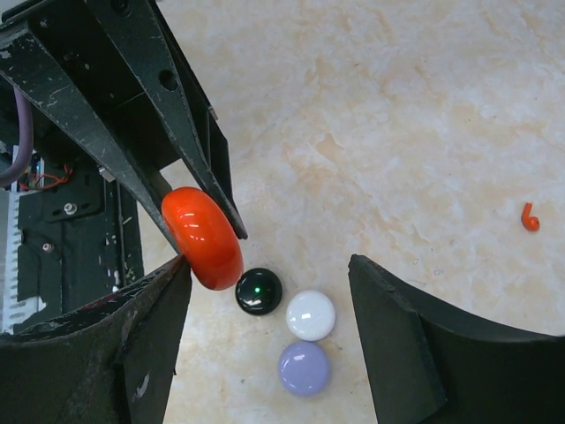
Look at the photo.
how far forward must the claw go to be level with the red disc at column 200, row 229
Around 0.6 cm to go.

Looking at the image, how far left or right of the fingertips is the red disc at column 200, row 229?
From here, 2.9 cm left.

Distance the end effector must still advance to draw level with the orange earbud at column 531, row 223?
Looks like 14.9 cm.

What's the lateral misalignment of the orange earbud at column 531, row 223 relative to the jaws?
Something like 27.2 cm right.

